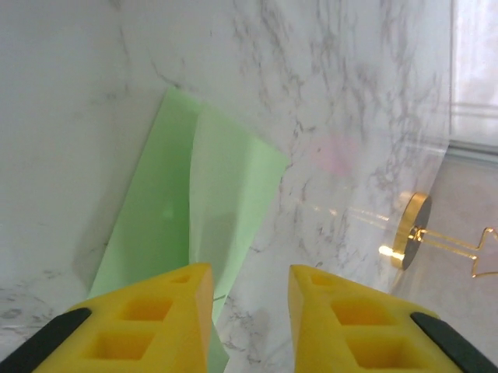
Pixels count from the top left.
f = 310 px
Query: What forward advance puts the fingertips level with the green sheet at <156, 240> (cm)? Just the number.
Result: 4.7
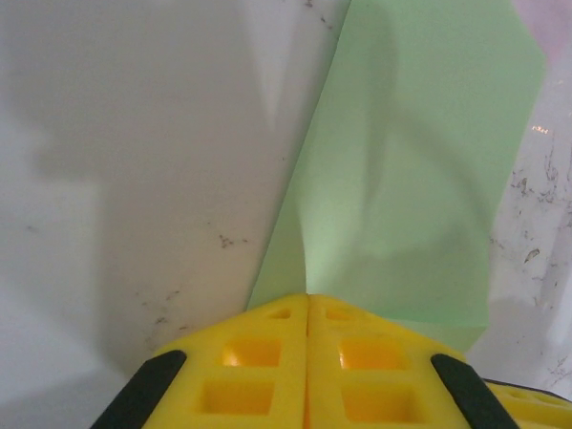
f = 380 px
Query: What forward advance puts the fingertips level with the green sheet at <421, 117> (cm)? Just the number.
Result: 3.2
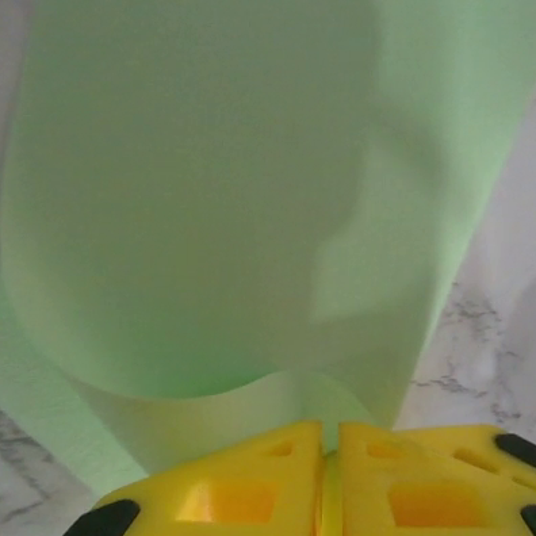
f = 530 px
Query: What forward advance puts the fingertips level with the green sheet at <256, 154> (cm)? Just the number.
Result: 1.4
